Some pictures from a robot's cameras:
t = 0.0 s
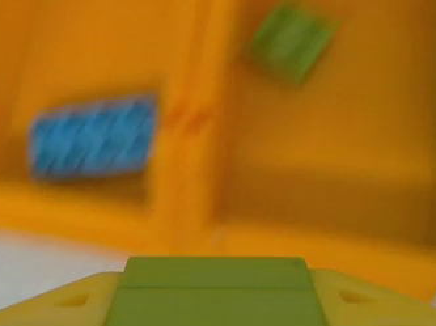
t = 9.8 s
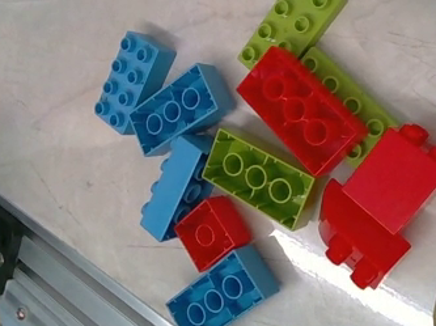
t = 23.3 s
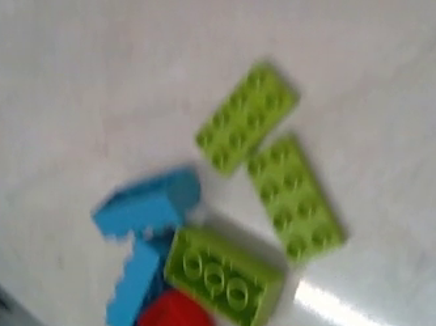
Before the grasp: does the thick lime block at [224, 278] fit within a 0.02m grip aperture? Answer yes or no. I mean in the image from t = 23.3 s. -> No
